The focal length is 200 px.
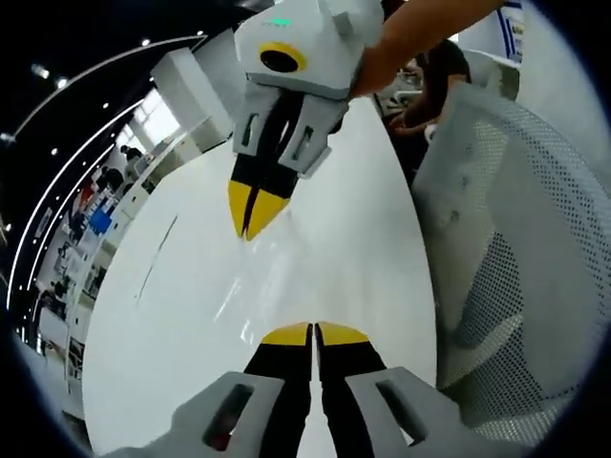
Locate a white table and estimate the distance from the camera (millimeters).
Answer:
(181, 316), 265 millimeters

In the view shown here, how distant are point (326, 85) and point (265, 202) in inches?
3.76

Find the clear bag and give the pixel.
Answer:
(263, 287)

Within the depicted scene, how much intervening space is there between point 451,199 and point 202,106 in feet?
16.30

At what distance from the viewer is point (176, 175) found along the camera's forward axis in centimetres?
86.8

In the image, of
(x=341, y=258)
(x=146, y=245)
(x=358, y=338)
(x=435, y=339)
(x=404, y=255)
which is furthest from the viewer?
(x=146, y=245)

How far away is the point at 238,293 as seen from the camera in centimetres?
25.7

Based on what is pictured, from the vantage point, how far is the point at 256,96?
127 mm

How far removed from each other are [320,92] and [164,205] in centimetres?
78.8

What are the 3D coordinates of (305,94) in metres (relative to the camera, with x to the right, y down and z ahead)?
(-0.004, -0.099, 0.124)

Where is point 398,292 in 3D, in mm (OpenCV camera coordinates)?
(90, 64, 186)

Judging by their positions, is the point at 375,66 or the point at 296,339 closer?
the point at 296,339

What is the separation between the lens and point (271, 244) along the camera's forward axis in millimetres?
292

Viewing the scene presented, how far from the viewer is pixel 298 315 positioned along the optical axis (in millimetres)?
210

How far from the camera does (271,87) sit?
0.12 metres

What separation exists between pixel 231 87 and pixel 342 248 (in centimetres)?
488.8

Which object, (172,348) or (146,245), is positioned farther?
(146,245)

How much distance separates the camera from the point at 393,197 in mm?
264

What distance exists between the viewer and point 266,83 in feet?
0.39
